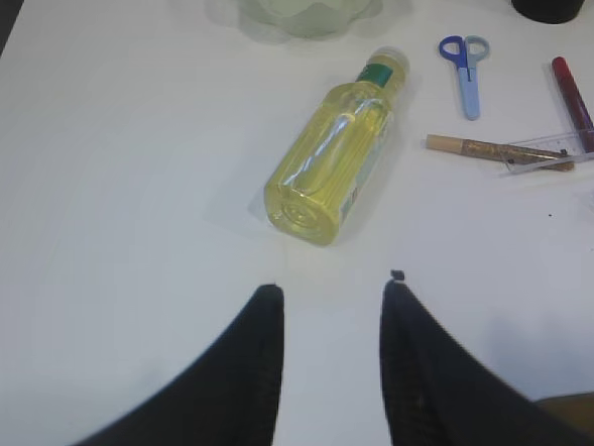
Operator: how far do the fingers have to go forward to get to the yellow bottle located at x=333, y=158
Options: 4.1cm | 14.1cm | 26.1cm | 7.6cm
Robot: 26.1cm
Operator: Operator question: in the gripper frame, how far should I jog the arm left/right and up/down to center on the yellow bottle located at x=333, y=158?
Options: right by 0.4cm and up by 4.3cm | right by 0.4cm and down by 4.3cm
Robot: right by 0.4cm and down by 4.3cm
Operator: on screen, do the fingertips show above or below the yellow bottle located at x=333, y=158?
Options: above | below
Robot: below
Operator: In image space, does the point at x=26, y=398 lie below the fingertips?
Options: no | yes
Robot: yes
